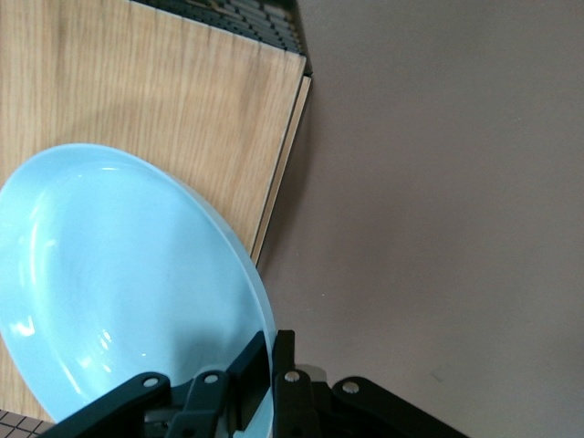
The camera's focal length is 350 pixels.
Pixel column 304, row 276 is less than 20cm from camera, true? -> No
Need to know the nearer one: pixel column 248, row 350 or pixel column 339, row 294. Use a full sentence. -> Of pixel column 248, row 350 and pixel column 339, row 294, the lower depth value goes to pixel column 248, row 350.
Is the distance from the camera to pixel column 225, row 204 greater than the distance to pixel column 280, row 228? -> No
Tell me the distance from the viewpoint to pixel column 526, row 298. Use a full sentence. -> The camera sees pixel column 526, row 298 at a depth of 37cm.
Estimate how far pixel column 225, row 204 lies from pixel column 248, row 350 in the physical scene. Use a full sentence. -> Pixel column 225, row 204 lies at a distance from pixel column 248, row 350 of about 8cm.
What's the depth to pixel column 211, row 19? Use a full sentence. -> Pixel column 211, row 19 is at a depth of 15cm.
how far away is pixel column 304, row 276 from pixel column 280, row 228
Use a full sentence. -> Between pixel column 280, row 228 and pixel column 304, row 276, the distance is 6cm.
